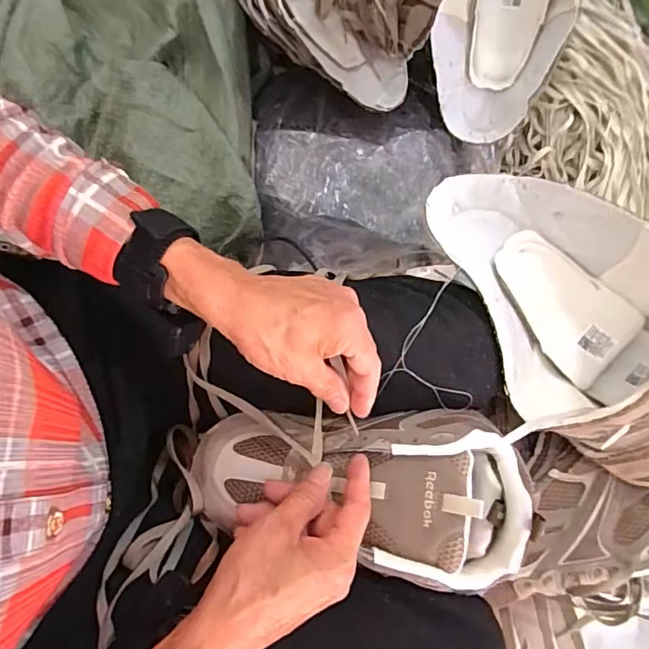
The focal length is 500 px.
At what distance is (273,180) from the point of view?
2.211 feet

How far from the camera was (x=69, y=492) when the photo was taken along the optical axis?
0.838 feet

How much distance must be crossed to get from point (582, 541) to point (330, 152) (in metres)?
0.521

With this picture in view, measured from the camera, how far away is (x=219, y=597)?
0.259 metres

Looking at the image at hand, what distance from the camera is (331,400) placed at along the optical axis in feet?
1.095

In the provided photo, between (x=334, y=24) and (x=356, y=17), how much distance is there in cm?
6.1

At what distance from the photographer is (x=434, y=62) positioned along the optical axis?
639mm

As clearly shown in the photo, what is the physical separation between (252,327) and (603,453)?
278 millimetres

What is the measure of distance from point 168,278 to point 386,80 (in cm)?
51.7

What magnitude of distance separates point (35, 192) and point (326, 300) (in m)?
0.176

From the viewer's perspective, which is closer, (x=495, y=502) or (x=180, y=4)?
(x=495, y=502)

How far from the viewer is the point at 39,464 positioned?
0.232 meters

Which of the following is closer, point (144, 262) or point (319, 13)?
point (144, 262)

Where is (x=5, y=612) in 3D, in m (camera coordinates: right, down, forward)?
(-0.131, 0.119, 0.205)

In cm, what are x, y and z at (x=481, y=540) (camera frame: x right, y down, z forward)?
(11.1, 15.3, 35.3)

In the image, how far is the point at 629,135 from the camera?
694 mm

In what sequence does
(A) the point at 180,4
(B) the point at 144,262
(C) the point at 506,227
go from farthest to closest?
(A) the point at 180,4 > (C) the point at 506,227 > (B) the point at 144,262

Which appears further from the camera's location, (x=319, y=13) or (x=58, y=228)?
(x=319, y=13)

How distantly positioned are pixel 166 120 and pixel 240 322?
0.447 m

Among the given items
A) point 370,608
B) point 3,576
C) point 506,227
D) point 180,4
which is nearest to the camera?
point 3,576

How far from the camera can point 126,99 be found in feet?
2.018

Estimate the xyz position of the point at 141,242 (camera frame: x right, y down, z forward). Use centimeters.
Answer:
(-10.5, -4.7, 28.6)

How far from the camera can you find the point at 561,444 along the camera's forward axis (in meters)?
0.426
